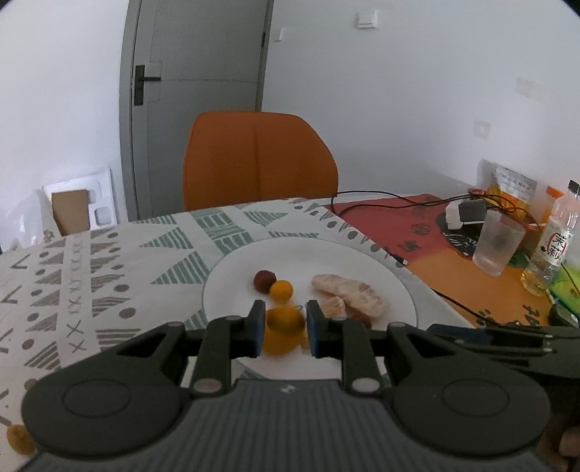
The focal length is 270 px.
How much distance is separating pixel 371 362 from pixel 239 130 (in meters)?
0.735

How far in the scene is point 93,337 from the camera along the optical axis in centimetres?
20.0

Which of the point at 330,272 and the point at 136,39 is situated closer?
the point at 330,272

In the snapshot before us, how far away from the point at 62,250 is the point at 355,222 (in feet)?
1.682

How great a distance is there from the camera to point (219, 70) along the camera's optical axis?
132.8cm

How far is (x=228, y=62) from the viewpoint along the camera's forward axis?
4.362ft

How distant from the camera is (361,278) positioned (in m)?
0.302

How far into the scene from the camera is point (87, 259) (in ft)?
0.973

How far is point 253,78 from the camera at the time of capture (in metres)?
1.465

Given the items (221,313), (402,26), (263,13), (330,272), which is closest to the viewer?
(221,313)

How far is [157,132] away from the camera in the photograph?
4.340ft

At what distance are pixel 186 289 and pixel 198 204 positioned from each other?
0.375 metres

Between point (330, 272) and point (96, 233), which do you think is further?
point (96, 233)

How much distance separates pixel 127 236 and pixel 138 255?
0.062 meters

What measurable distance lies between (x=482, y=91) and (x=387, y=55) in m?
0.398

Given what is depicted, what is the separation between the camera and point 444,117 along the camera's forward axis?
0.680m

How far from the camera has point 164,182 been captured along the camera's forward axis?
1487 mm

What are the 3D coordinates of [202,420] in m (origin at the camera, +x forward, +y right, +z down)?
(0.046, -0.018, 0.037)

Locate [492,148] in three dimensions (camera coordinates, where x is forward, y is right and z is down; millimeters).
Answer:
(576, 585, -270)

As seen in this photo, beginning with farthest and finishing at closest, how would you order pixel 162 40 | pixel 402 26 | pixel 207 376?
1. pixel 162 40
2. pixel 402 26
3. pixel 207 376

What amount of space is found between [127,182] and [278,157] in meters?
1.084

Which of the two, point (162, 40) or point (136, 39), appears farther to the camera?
point (162, 40)

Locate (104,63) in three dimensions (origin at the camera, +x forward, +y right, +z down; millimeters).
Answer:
(948, -982, -959)
